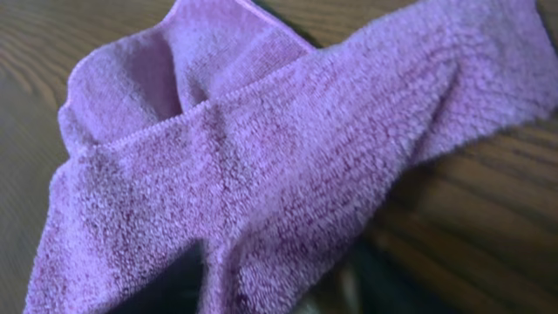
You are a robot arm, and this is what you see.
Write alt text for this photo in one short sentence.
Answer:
A folded purple cloth rests on a dark wooden surface.
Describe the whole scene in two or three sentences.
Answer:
A fuzzy purple cloth lies crumpled and folded over itself on a dark brown wooden surface with visible grain. Dark, blurred shapes, probably the tips of a gripper, show at the bottom edge of the view.
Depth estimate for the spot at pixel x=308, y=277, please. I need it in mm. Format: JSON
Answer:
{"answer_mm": 100}
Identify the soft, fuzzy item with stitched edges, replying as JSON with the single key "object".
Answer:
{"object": "cloth"}
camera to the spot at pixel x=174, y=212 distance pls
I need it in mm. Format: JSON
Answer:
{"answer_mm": 136}
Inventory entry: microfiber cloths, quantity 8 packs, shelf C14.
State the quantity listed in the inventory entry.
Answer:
8 packs
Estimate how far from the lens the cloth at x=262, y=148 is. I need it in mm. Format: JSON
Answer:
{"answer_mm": 129}
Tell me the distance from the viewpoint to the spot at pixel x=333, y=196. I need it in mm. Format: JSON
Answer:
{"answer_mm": 99}
